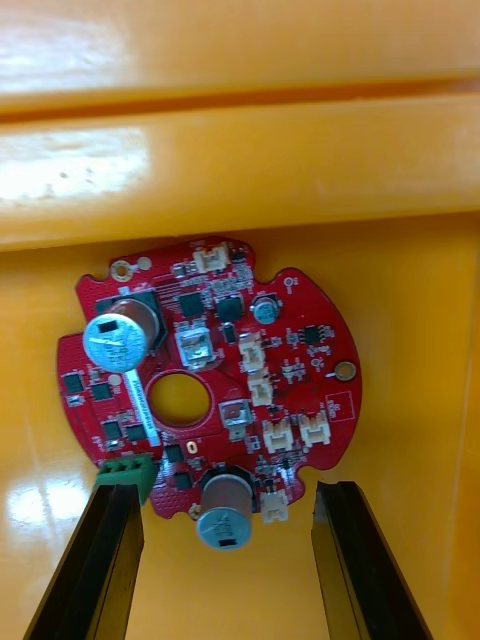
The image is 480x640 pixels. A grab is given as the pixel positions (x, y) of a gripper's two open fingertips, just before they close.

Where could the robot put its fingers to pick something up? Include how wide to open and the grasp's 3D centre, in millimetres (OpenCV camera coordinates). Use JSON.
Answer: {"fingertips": [[186, 518], [344, 411]], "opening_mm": 62, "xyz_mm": [10, 49, 121]}

